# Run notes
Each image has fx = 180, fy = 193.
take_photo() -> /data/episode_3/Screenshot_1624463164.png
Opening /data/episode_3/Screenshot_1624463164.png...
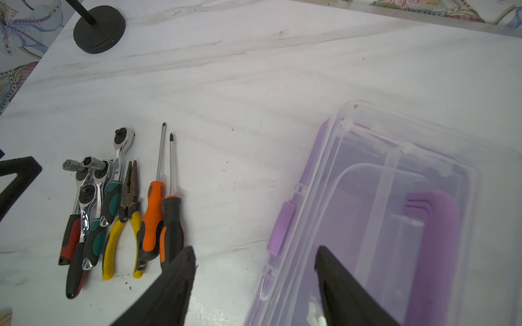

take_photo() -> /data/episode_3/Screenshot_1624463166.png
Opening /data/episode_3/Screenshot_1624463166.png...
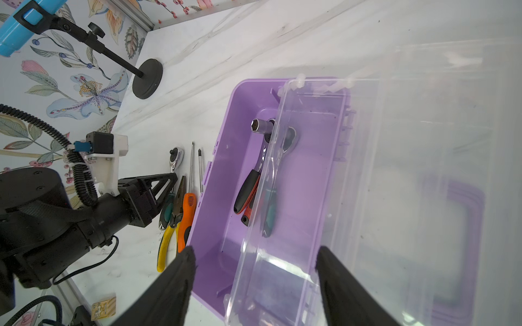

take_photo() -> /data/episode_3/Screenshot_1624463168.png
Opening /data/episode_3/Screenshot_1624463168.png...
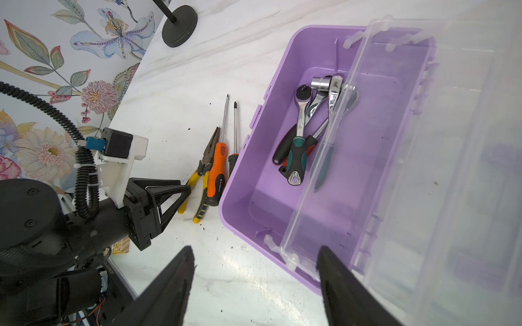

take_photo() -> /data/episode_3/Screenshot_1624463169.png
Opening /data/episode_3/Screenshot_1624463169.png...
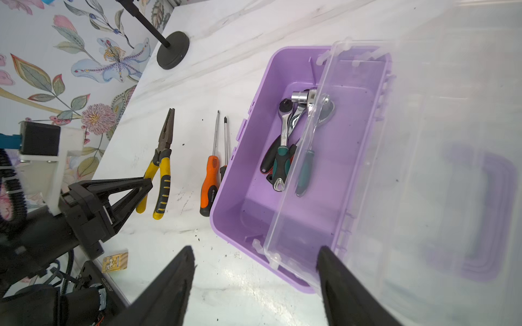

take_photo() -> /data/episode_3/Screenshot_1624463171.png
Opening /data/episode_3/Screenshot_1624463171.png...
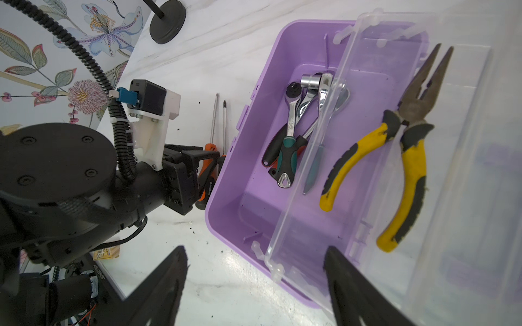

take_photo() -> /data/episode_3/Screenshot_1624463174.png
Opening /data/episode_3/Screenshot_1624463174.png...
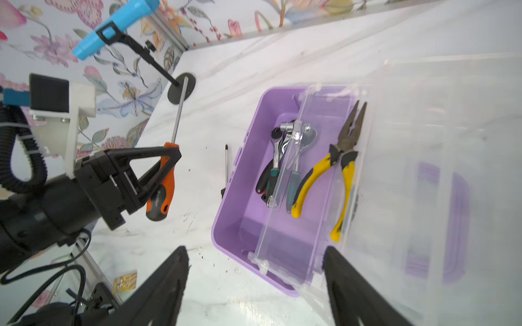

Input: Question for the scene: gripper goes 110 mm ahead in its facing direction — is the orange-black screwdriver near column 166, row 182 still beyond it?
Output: Yes
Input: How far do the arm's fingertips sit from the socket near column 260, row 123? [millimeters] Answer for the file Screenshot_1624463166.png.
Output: ~192 mm
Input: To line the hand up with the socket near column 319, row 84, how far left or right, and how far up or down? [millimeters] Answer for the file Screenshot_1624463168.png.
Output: Right 96 mm and up 55 mm
